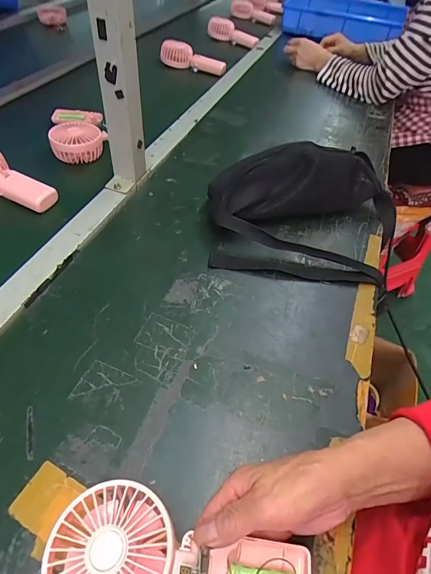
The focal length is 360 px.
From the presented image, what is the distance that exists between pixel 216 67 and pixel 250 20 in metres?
0.549

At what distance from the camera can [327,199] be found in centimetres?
54.1

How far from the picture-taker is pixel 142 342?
0.407 m

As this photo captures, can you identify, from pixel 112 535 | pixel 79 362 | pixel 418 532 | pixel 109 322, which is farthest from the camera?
pixel 109 322

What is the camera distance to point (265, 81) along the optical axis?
0.837m

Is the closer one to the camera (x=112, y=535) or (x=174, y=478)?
(x=112, y=535)

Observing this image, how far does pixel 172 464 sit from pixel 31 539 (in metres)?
0.121

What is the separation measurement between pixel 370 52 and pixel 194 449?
1170 mm

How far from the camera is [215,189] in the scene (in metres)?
0.538

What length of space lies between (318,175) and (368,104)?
50.7cm

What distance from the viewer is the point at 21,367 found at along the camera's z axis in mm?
375

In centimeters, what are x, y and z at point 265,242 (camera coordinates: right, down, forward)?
(7.1, -6.3, 49.9)

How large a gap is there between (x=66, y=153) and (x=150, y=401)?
460 millimetres

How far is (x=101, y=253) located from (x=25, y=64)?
996 mm

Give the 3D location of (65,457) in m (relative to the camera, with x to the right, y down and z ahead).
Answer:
(-0.135, 0.155, 0.323)

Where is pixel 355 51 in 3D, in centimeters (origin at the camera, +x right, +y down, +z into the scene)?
(39.3, -66.5, 100.4)

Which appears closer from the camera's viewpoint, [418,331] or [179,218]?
[179,218]

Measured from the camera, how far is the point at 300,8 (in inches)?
47.88

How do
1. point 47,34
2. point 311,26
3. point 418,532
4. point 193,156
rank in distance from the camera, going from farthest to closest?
point 311,26 > point 47,34 > point 193,156 > point 418,532

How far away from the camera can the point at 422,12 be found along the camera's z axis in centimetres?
78.6

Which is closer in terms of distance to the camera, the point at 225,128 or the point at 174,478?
the point at 174,478

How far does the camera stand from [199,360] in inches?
15.56

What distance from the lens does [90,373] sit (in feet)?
1.239
